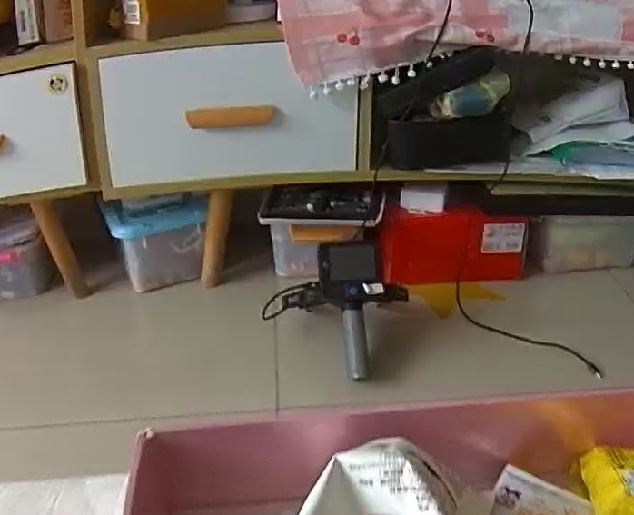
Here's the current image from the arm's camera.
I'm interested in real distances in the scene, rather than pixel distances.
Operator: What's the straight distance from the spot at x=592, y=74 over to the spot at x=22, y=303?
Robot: 1000 millimetres
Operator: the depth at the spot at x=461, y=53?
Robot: 913 millimetres
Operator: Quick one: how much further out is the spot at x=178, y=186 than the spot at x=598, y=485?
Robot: 752 millimetres
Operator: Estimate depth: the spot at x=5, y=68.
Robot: 865 millimetres
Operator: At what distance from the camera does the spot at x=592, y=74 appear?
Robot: 1024 millimetres
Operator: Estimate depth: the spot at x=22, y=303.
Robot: 1063 millimetres
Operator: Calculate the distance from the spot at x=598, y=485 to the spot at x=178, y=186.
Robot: 834 millimetres
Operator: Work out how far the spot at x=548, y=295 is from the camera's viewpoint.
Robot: 1045 millimetres
